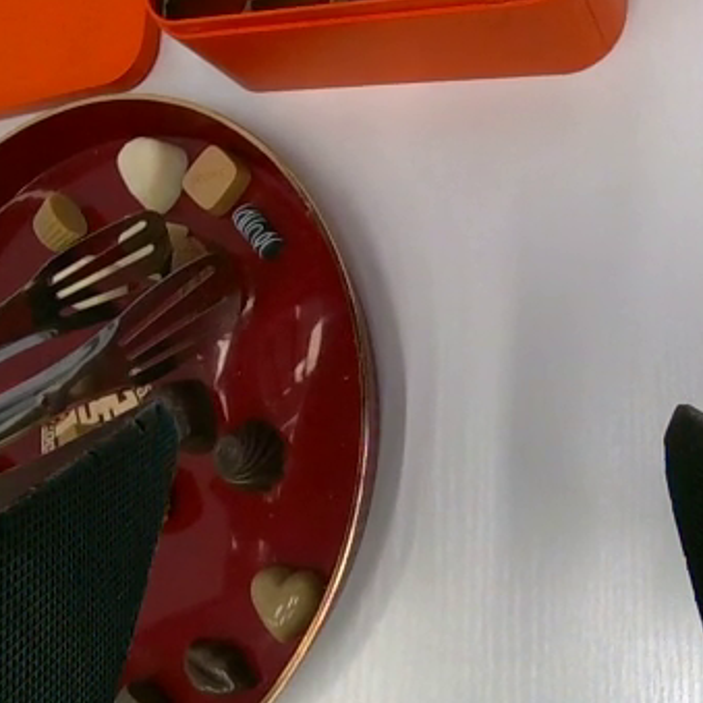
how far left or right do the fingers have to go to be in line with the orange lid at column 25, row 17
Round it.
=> Left: 22 cm.
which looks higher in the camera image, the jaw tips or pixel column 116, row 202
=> Pixel column 116, row 202.
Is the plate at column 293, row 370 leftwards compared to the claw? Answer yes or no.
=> Yes.
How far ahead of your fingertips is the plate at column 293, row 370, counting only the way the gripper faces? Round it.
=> 12 cm.
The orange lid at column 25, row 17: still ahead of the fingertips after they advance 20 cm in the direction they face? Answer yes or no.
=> Yes.
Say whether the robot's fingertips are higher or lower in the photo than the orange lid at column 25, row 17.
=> Lower.
